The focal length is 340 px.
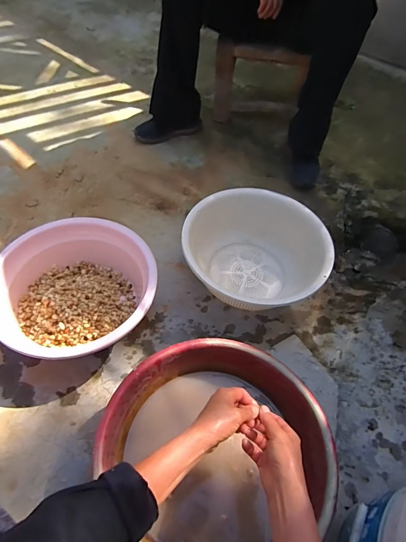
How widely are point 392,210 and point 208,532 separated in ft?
3.427

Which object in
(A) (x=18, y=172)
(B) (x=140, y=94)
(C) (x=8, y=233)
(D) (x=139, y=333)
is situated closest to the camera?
(D) (x=139, y=333)

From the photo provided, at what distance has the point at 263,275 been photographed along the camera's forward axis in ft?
3.135

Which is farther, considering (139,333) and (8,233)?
(8,233)

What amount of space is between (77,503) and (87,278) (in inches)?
24.40

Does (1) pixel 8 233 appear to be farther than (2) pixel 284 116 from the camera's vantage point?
No

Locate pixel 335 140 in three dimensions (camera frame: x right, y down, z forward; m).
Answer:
(0.507, -0.497, 1.356)

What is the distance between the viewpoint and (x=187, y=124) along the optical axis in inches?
50.19

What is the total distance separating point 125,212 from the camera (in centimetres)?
107.5

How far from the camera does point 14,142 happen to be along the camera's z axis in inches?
49.82

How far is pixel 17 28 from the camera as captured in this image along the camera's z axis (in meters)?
1.861

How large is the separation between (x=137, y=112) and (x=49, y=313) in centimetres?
99.8

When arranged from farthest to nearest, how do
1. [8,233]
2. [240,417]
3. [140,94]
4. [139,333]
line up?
[140,94] → [8,233] → [139,333] → [240,417]

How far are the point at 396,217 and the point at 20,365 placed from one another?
1171 millimetres

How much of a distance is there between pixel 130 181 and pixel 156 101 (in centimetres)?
29.7

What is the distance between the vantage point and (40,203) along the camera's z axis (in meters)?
1.082

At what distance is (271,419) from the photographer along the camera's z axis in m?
0.480

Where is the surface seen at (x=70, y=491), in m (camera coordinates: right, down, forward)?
(-0.138, 0.229, 0.334)

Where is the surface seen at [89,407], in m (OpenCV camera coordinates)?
(-0.246, 0.296, 0.711)

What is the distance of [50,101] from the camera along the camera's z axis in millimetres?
1482

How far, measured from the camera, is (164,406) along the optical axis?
68.5 centimetres

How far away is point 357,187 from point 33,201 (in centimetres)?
107.8
